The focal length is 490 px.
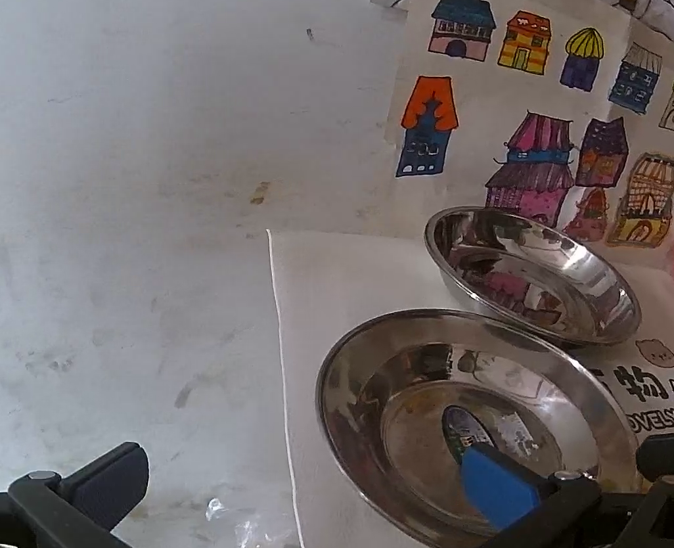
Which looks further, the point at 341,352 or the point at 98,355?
the point at 98,355

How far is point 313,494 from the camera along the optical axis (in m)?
0.185

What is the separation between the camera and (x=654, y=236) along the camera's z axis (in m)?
0.420

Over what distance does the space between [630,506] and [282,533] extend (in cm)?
58.7

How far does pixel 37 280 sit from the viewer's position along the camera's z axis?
36.6cm

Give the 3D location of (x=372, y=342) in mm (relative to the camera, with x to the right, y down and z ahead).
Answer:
(18, 34, 245)

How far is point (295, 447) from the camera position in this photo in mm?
206

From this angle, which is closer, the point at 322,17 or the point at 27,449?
the point at 322,17

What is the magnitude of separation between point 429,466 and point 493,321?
0.098 metres

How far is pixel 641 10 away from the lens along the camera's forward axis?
31.1 cm

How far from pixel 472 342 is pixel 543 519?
0.194 meters

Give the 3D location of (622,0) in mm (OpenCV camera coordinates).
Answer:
(234, -230, 305)

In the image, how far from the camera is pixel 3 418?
0.440m

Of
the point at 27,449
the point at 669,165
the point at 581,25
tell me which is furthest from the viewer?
the point at 27,449

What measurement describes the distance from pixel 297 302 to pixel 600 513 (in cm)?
23.5

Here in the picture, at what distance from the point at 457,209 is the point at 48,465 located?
535 millimetres

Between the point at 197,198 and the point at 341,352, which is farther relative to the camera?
the point at 197,198

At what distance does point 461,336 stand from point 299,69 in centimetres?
20.4

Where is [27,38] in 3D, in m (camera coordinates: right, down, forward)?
(-0.211, -0.173, 0.266)

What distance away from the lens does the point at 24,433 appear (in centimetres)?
45.6

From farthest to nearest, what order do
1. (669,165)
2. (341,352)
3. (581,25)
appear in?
1. (669,165)
2. (581,25)
3. (341,352)

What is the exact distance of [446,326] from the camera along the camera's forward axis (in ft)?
0.869

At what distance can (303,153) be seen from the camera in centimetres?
34.9
